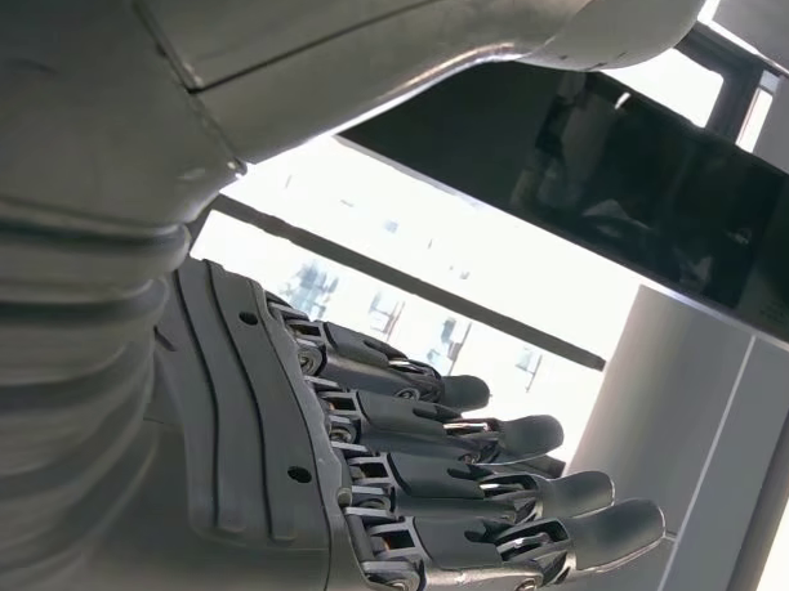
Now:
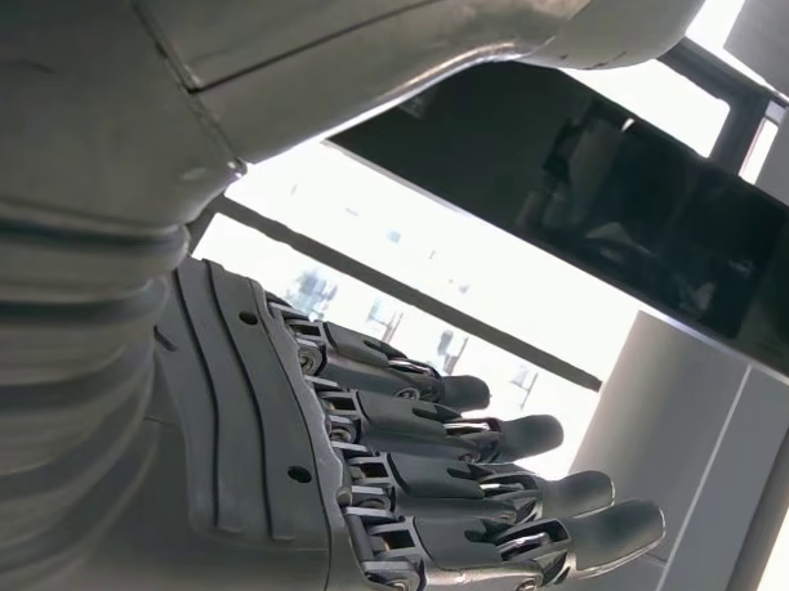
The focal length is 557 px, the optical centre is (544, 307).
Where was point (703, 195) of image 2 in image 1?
[701, 166]
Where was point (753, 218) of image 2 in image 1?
[751, 187]
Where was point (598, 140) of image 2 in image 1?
[592, 117]
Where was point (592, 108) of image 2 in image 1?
[587, 85]
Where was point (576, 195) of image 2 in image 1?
[573, 172]
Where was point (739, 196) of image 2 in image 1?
[737, 166]
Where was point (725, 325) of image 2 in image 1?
[726, 295]
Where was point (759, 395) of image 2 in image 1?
[764, 367]
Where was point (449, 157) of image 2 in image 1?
[443, 140]
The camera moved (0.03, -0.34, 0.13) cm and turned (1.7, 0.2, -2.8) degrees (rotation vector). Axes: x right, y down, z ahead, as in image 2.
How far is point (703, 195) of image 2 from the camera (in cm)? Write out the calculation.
Same point in image 1: (701, 166)
Lens distortion: small
Corrected for the turn = (701, 166) rotated by (-1.7, -0.2, 2.8) degrees = (704, 191)
Shift in y = 191 - 195 = -4 px, too small to triangulate
Estimated depth ≈ 47.4 cm
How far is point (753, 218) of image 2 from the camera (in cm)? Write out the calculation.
Same point in image 1: (751, 187)
Lens distortion: small
Corrected for the turn = (751, 187) rotated by (-1.7, -0.2, 2.8) degrees = (753, 214)
Shift in y = 214 - 218 = -4 px, too small to triangulate
Estimated depth ≈ 48.3 cm
